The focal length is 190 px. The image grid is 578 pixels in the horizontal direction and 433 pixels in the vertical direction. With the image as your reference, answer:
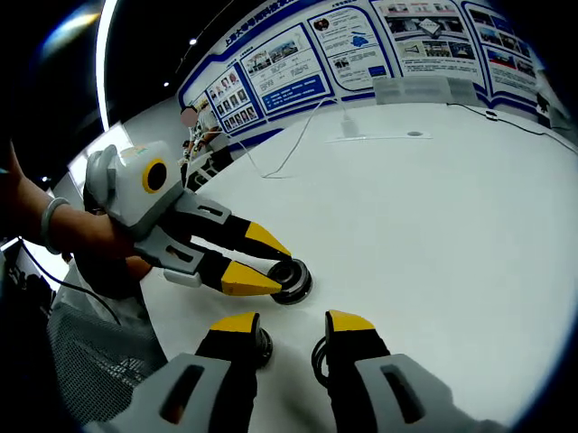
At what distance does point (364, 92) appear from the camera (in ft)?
5.358

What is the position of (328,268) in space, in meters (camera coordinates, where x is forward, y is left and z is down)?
(0.182, -0.035, 0.045)

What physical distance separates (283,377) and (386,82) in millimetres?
1138

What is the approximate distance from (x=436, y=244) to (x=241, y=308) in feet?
0.677

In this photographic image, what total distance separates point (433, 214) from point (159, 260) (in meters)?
0.273

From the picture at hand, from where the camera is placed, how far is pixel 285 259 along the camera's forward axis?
0.174 metres

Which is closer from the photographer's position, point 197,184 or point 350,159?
point 350,159

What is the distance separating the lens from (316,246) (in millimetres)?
211

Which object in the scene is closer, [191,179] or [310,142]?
[310,142]

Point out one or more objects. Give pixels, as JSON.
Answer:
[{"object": "loose black rubber ring", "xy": [315, 354]}]

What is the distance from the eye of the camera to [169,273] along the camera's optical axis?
0.404 ft

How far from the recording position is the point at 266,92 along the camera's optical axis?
225.8 cm

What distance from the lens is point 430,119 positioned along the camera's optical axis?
1.384ft

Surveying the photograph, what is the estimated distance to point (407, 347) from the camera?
9.4 centimetres

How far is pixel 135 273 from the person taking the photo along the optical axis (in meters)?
0.301

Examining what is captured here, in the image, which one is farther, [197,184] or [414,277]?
[197,184]

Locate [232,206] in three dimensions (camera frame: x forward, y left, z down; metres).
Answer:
(0.394, 0.128, -0.036)

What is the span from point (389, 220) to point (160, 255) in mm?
228
